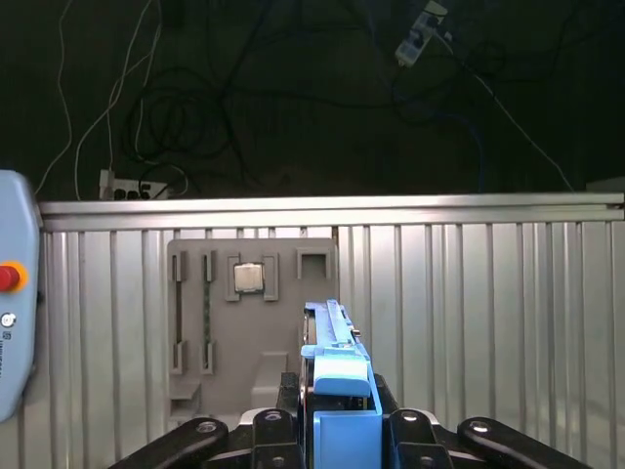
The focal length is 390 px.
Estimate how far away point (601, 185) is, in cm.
130.5
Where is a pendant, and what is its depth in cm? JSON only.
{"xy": [15, 304], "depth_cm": 44.1}
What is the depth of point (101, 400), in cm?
47.8
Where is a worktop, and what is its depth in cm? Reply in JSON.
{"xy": [488, 313], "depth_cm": 49.0}
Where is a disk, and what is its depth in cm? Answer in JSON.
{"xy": [337, 366], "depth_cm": 13.3}
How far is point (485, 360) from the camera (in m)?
0.489
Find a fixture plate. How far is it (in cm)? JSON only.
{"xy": [245, 323], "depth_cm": 47.3}
